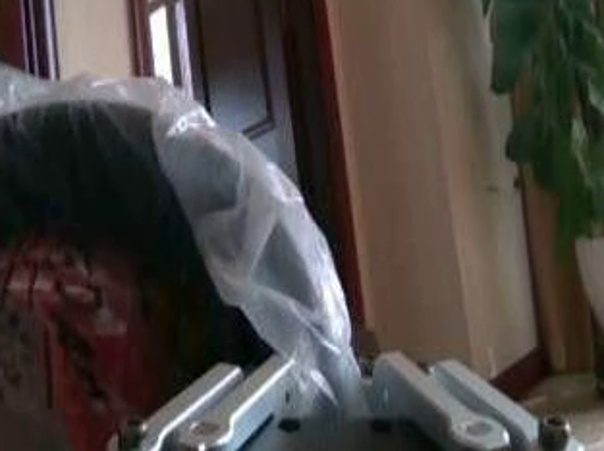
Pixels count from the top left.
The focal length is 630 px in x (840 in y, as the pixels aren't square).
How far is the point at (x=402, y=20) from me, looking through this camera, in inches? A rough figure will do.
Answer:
Roughly 93 inches.
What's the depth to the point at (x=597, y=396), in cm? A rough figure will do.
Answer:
Roughly 229 centimetres.
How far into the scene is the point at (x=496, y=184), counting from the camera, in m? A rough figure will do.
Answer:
Roughly 2.56 metres.
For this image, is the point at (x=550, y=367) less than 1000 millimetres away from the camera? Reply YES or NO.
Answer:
NO.
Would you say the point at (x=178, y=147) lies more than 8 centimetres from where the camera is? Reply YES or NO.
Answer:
YES.
